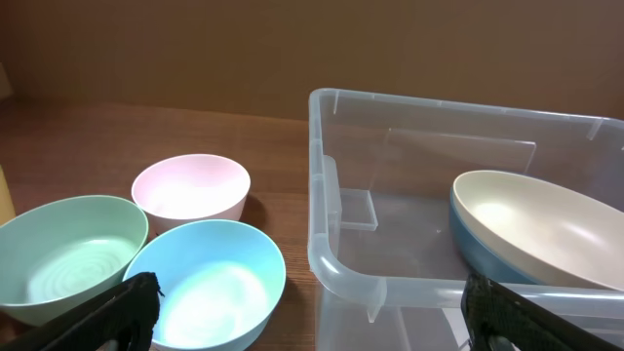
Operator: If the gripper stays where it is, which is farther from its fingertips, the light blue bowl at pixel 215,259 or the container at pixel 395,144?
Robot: The container
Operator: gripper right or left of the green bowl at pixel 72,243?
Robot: Right
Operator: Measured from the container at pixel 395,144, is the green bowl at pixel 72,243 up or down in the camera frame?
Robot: Down
